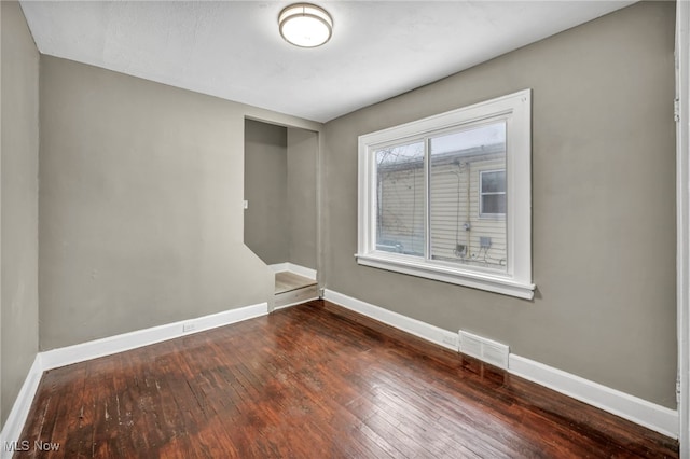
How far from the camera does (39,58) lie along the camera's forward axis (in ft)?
7.70

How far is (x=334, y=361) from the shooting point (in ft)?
8.43

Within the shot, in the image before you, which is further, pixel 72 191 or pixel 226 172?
pixel 226 172

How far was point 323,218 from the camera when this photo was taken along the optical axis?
14.2ft

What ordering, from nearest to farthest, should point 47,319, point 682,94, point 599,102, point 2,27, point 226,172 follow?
point 682,94 < point 2,27 < point 599,102 < point 47,319 < point 226,172

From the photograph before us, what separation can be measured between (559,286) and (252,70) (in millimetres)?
3052

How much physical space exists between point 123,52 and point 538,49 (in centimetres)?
322

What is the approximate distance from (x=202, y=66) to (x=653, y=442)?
4.07m

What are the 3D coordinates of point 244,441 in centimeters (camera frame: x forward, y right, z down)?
(168, -57, 120)

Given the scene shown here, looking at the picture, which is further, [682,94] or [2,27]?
[2,27]

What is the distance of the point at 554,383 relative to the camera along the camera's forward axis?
2141 mm

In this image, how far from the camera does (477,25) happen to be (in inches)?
79.4

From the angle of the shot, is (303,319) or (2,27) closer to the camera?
(2,27)

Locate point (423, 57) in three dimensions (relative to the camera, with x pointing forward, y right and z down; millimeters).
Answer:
(2430, 641, -1411)

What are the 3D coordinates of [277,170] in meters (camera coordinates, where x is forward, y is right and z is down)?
(4.97, -1.13, -0.99)

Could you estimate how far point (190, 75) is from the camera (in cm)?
277

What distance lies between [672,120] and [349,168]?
2.84 metres

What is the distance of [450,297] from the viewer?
280 centimetres

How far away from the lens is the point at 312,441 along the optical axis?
65.8 inches

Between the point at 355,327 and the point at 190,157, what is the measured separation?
2546mm

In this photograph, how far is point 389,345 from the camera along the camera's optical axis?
287 centimetres

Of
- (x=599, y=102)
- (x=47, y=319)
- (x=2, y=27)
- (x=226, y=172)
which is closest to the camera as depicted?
(x=2, y=27)

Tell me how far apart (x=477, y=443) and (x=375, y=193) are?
265cm
